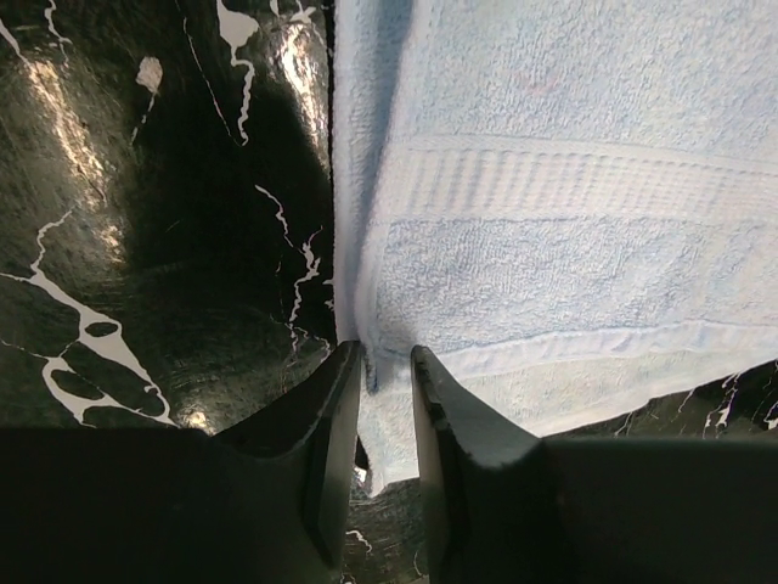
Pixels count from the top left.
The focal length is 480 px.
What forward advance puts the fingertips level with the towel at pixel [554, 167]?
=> Around 0.040 meters.
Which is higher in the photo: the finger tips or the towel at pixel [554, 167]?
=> The towel at pixel [554, 167].
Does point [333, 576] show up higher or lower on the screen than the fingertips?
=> Lower.
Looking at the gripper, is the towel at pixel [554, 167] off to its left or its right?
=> Right.
